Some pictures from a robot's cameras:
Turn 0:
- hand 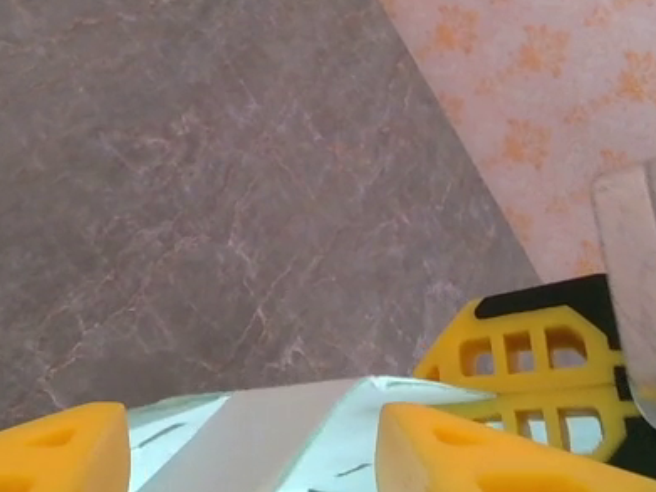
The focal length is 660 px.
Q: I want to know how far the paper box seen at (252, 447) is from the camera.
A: ~4.8 inches.
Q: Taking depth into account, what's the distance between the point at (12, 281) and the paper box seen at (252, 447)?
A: ~8.4 inches.
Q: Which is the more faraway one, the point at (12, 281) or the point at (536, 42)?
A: The point at (536, 42).
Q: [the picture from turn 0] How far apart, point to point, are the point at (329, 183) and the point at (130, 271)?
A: ~7.7 inches.
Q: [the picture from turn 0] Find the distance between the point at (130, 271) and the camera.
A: ~13.3 inches.
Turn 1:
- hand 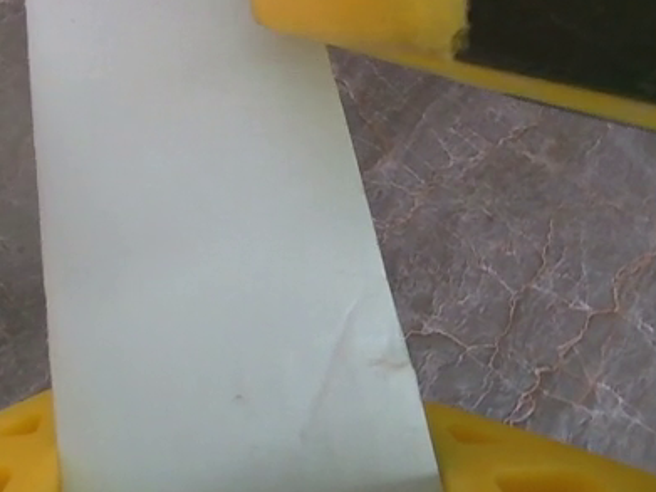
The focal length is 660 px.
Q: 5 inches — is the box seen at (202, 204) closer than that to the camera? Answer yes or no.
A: Yes.
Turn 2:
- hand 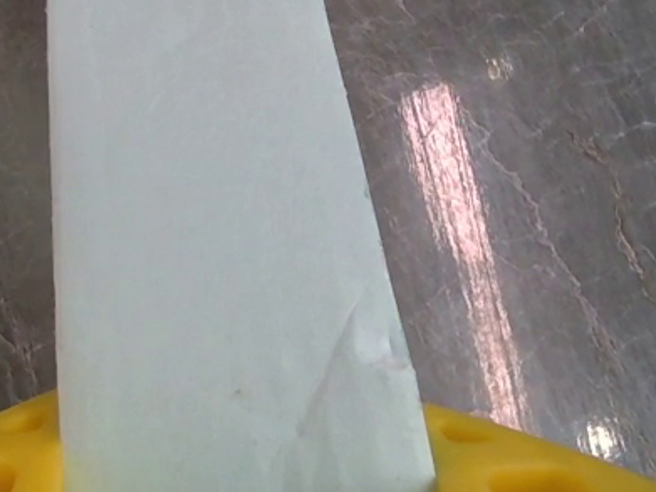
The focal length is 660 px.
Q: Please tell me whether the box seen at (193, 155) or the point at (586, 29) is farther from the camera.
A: The point at (586, 29).
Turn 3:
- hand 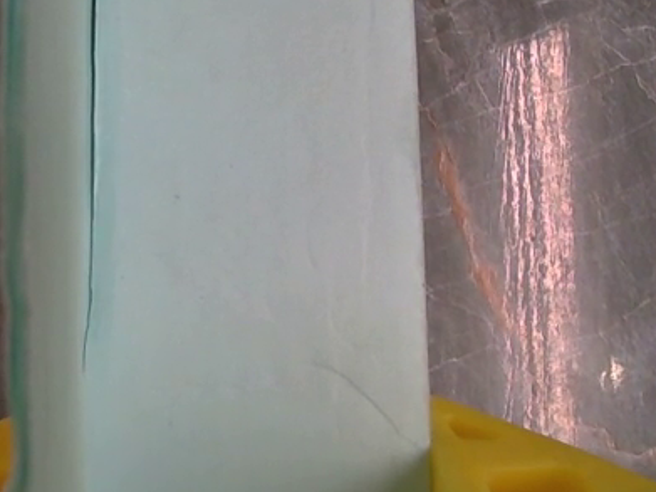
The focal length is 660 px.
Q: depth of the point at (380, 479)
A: ~2.9 inches.
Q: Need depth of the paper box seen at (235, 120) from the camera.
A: ~3.0 inches.
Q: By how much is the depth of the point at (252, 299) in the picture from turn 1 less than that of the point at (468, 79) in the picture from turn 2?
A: 6.6 inches.
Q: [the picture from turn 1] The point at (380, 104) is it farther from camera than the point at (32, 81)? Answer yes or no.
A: Yes.
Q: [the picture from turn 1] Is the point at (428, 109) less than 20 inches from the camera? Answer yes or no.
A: Yes.
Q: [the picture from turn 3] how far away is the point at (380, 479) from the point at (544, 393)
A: ~4.9 inches.
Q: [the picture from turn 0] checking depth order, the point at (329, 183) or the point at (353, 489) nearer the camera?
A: The point at (353, 489).
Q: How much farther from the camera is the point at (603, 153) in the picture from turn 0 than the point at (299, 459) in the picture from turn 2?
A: 22.9 inches.
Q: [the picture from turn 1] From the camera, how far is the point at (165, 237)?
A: ~3.1 inches.
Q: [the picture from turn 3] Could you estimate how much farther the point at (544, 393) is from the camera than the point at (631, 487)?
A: ~4.5 inches.
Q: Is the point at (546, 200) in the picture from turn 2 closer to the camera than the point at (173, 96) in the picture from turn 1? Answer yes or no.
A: No.
